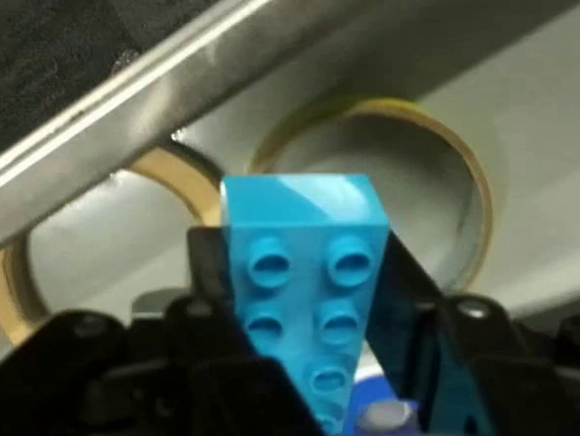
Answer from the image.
Point to a brick, then give the depth in centimeters.

column 305, row 268, 15.5 centimetres

Of the surface at column 270, row 142 and the surface at column 97, row 138, which lies nearer to the camera?

The surface at column 97, row 138.

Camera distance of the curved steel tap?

Not found.

Tell me the distance between the camera and the surface at column 146, row 60.

18.9 centimetres.

